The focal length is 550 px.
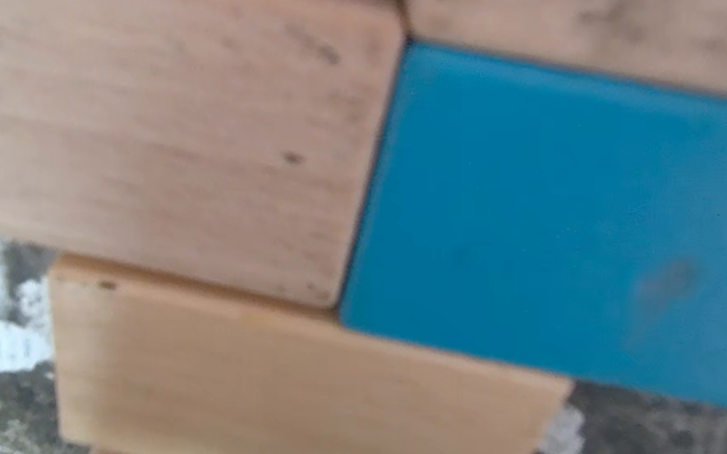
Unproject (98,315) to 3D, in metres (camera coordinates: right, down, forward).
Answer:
(-0.031, 0.010, 0.060)

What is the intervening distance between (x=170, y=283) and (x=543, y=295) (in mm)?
39

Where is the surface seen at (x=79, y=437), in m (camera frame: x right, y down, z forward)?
(-0.040, 0.027, 0.072)

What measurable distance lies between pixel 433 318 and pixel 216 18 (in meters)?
0.035

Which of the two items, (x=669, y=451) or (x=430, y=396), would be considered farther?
(x=669, y=451)

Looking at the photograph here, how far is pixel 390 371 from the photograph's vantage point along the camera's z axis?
0.212 feet

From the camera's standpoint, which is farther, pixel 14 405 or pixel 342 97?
pixel 14 405

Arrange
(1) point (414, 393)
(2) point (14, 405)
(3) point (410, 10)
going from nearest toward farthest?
(3) point (410, 10)
(1) point (414, 393)
(2) point (14, 405)

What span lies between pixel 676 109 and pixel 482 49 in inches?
0.63

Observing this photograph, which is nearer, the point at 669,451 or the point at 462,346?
the point at 462,346

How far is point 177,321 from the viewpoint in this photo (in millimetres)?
61

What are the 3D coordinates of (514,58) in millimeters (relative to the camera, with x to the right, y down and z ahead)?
(12, -13, 47)

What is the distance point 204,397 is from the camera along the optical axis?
0.221 feet

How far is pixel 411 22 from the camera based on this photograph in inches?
1.79

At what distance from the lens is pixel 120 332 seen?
62 mm

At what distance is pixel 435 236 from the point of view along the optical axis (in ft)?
0.180

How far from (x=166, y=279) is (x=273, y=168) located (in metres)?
0.019

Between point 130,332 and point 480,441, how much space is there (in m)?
0.044

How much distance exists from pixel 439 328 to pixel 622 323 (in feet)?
0.057

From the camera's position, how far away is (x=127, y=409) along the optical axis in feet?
0.225

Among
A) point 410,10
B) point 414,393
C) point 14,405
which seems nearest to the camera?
point 410,10

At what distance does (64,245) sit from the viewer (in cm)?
5.5

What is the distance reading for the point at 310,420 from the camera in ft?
0.227
